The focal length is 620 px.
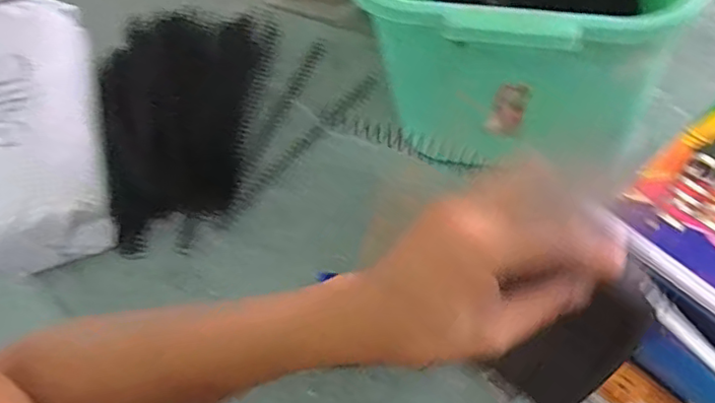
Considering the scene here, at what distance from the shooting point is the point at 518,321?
0.260 m

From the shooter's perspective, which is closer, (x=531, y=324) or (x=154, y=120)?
(x=531, y=324)

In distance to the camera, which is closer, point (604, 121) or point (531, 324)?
point (531, 324)

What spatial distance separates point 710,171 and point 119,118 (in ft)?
1.690

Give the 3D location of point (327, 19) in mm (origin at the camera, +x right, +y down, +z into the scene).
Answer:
(-28, -193, 689)

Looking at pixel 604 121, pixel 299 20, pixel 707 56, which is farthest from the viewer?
pixel 299 20

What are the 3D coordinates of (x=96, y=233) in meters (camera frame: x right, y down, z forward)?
(-0.215, 0.029, 0.555)

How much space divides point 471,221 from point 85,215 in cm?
38.6

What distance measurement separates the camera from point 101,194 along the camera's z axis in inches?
21.77

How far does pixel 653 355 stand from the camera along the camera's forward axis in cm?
30.2

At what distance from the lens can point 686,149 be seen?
0.411 meters

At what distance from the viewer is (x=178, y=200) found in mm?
587

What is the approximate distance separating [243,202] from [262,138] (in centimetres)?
6.8

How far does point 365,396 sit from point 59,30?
18.25 inches

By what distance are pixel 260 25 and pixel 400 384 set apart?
405 mm

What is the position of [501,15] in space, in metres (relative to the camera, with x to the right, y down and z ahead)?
(0.090, -0.114, 0.381)

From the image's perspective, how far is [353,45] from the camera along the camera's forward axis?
0.659 m

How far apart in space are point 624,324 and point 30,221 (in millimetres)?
457

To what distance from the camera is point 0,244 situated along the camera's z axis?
53.3cm

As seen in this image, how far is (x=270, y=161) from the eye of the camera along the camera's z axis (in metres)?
0.598

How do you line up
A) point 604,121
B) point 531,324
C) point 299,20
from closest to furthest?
point 531,324
point 604,121
point 299,20

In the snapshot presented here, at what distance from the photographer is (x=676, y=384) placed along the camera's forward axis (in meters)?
0.295

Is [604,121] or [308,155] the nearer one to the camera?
[604,121]
